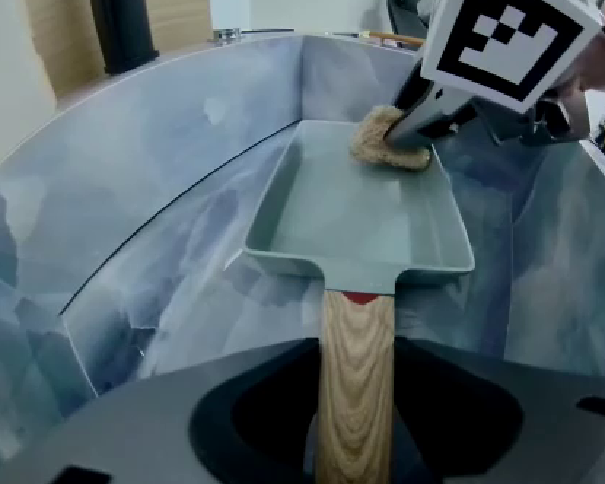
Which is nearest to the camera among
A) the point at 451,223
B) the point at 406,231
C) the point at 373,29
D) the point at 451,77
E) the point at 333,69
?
the point at 451,77

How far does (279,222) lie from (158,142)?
139 mm

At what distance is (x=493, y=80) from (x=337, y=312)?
0.450 feet

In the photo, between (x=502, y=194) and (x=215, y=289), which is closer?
(x=215, y=289)

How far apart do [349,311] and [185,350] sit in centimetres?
12.0

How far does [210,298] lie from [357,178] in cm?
18.1

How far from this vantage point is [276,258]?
0.142 metres

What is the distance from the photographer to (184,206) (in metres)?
0.231

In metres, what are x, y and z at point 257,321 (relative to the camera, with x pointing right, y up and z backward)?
(-0.033, -0.056, -0.154)

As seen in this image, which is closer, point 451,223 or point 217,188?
point 451,223

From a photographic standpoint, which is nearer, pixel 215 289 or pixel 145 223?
pixel 215 289

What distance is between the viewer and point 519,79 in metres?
0.052

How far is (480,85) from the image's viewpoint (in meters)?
0.067

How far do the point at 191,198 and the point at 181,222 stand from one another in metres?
0.033

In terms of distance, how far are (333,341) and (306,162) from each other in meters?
0.184

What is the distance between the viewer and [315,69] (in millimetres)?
262

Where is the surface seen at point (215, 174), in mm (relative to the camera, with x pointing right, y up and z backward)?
(-107, 80, -259)

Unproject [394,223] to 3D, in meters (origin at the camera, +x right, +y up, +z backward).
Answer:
(0.084, 0.017, -0.191)

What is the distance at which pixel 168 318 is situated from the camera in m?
0.160

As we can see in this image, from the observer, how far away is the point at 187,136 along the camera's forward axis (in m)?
0.207

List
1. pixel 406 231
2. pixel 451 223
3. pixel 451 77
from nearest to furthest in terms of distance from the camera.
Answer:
pixel 451 77 → pixel 451 223 → pixel 406 231

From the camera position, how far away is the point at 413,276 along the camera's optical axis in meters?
0.125

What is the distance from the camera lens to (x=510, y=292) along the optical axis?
0.452ft
